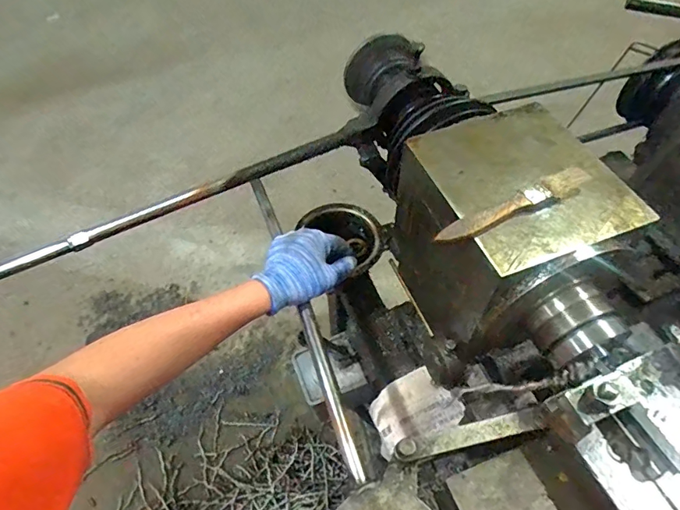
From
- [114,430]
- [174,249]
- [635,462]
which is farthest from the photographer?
[174,249]

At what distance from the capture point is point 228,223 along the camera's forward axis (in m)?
1.694

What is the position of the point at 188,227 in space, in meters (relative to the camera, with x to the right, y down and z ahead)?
(-0.544, -0.099, 1.610)

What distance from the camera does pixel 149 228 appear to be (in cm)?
151.6

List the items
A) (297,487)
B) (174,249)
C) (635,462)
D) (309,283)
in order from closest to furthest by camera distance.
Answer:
(635,462) < (309,283) < (297,487) < (174,249)

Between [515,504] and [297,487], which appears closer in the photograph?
[515,504]

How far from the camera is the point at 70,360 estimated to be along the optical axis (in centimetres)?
36.2

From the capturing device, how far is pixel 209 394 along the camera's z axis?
1.323 metres

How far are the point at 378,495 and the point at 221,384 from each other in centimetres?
107.9

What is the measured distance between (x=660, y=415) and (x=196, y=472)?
1.136 m

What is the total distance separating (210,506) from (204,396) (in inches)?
11.41

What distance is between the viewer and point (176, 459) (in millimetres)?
1222

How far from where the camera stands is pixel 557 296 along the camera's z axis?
38.5 cm

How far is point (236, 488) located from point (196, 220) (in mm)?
879

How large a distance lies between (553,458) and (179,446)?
111.5 centimetres

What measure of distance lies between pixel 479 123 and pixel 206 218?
130.5 centimetres

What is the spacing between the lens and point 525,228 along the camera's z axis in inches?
14.82

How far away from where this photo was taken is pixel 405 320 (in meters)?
0.648

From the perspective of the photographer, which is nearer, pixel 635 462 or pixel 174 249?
pixel 635 462

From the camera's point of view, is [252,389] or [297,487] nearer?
[297,487]

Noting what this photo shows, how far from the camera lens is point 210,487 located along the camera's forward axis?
1179 mm

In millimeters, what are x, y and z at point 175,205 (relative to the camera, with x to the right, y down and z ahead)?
(-198, -60, 541)

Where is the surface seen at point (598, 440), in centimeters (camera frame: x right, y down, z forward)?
(21.2, 15.3, 36.9)
